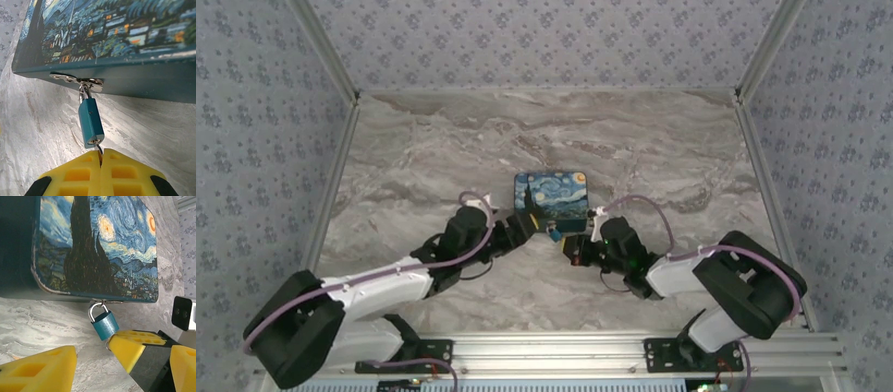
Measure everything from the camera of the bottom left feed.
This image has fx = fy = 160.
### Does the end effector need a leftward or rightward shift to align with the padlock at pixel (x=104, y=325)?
Left.

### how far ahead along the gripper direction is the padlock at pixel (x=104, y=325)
2.7 inches.

